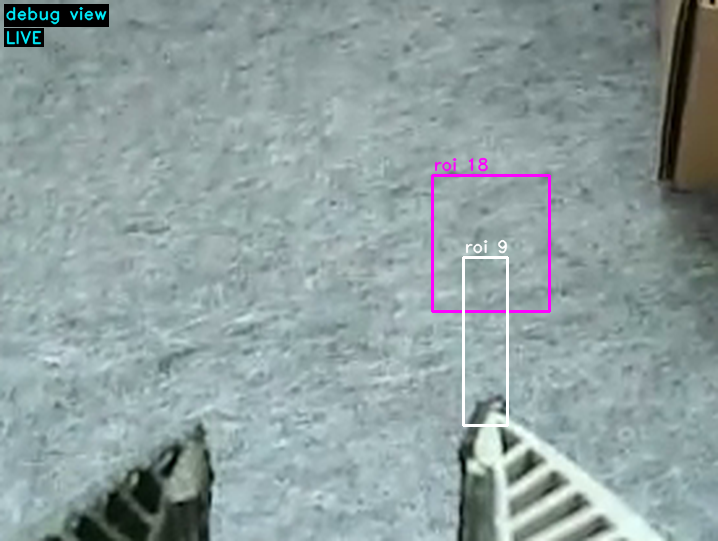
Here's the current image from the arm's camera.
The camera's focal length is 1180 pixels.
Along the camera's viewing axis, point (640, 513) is 19.8cm out.
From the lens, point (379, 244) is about 23.8cm away.
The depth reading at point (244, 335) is 23.0cm.
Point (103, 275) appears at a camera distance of 24.3cm.
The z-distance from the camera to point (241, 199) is 25.0cm.
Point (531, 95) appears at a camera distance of 25.4cm.
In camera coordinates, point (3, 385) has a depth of 23.1cm.
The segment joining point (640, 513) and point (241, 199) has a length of 10.4cm.
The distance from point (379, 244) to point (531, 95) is 4.8cm.
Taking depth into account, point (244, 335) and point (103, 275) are 3.6cm apart.
